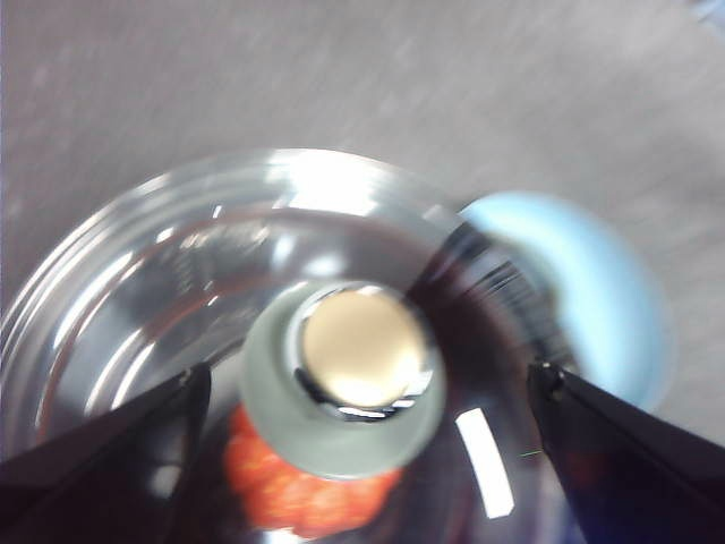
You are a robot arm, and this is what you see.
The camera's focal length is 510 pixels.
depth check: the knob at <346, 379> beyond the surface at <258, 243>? No
